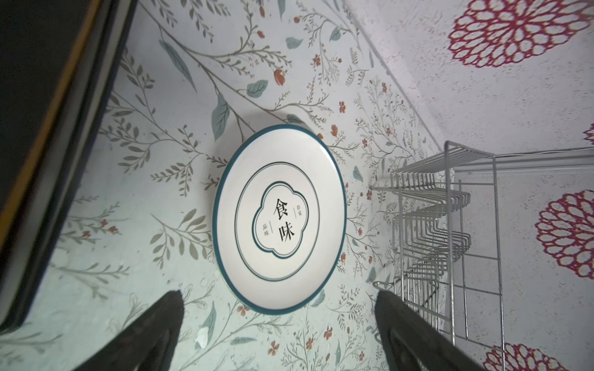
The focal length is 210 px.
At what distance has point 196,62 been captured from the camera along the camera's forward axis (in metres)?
0.18

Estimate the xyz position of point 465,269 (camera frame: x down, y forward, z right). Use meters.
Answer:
(0.246, 0.635, 0.569)

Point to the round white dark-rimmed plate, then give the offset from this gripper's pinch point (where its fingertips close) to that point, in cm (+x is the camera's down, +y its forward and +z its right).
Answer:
(278, 218), offset (-1.5, 13.5, 0.0)

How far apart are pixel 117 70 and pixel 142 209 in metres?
0.09

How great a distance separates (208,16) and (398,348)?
24.9 cm

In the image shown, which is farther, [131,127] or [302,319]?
[302,319]

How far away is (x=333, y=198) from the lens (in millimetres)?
285

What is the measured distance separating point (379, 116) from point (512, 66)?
271 millimetres

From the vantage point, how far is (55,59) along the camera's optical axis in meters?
0.09

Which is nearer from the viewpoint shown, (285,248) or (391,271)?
(285,248)

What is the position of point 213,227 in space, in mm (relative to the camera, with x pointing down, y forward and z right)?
(33, 166, -53)

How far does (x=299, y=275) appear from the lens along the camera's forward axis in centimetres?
24.6

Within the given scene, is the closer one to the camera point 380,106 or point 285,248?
point 285,248

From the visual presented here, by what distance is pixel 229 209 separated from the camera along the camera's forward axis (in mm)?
192

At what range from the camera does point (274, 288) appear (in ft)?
0.73

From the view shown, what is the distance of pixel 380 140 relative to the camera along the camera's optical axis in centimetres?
37.3

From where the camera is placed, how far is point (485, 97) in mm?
463

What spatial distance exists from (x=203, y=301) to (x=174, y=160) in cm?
11.4
